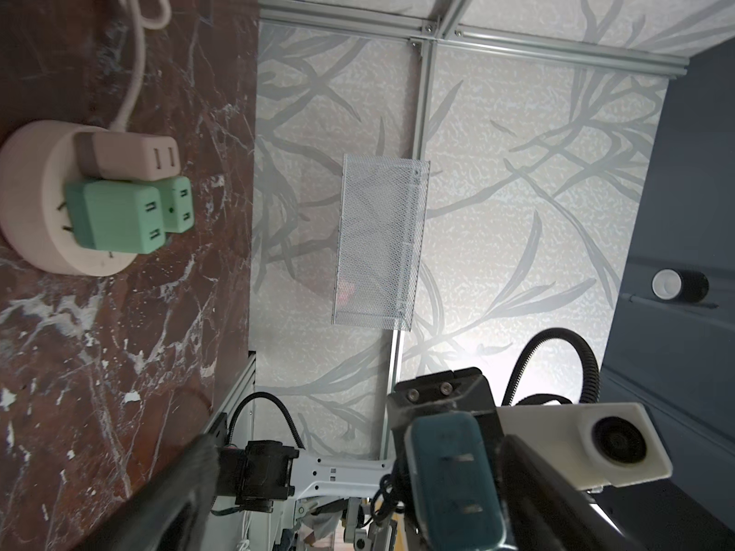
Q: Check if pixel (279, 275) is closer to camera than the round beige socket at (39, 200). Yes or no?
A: no
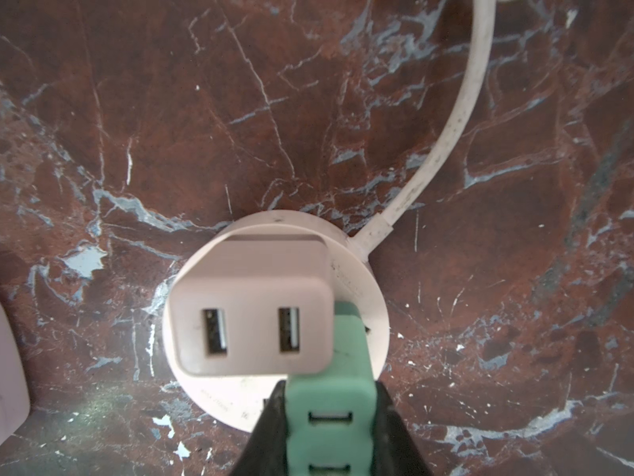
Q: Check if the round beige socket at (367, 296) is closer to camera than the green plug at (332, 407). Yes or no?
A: no
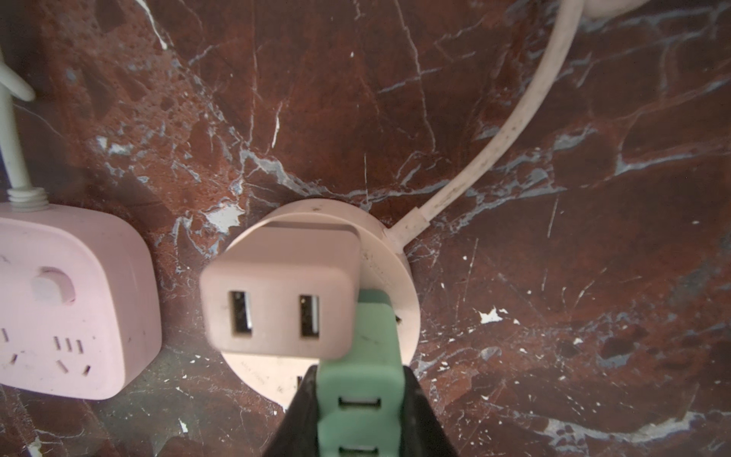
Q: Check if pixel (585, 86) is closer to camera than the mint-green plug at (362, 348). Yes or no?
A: no
